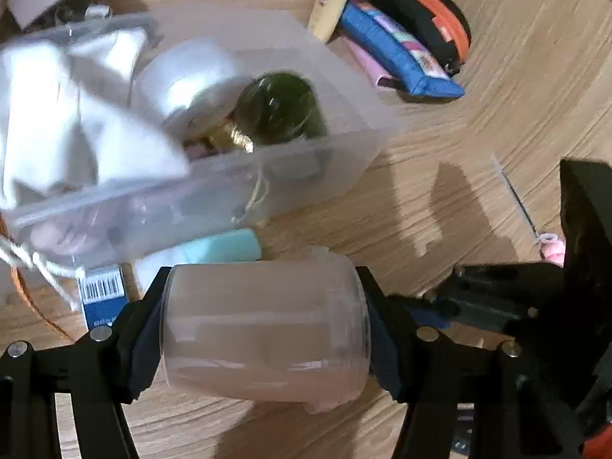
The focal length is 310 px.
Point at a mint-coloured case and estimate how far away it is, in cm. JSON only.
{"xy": [222, 248], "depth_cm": 17.7}
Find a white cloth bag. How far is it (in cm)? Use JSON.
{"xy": [49, 130], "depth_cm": 7.9}
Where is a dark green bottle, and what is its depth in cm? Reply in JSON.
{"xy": [283, 115], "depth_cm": 14.5}
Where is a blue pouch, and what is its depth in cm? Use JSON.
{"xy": [401, 57], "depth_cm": 29.9}
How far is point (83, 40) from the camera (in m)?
0.180
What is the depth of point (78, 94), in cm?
8.2
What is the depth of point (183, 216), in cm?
15.2
